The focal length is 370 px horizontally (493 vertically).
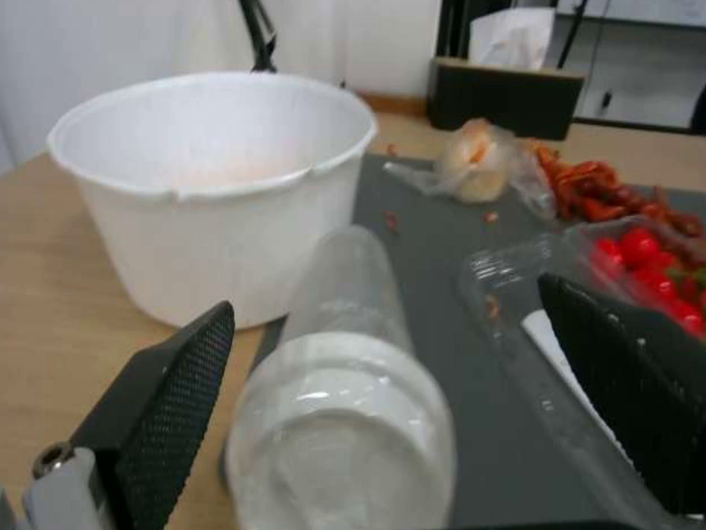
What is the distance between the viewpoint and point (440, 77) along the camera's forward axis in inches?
22.77

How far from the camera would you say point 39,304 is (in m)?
0.274

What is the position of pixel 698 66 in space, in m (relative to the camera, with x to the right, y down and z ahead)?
(2.236, -0.967, 2.365)

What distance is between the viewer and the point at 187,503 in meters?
0.182

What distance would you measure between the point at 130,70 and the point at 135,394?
33.66 inches

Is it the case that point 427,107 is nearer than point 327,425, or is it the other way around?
point 327,425

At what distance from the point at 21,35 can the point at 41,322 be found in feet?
2.535

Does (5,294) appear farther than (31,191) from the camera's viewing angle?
No

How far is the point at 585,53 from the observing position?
242.2cm

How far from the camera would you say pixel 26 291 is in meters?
0.282

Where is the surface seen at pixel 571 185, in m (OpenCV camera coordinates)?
(0.253, -0.068, 0.422)

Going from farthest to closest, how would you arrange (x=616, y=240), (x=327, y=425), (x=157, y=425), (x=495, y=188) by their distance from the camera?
(x=495, y=188), (x=616, y=240), (x=327, y=425), (x=157, y=425)

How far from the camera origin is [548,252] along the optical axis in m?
0.329

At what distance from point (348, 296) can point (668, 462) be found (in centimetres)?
11.3

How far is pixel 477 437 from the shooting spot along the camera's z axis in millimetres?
212

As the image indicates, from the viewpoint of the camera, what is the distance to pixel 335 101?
0.348 m

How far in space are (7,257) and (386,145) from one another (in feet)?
1.431

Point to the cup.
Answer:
[346, 386]
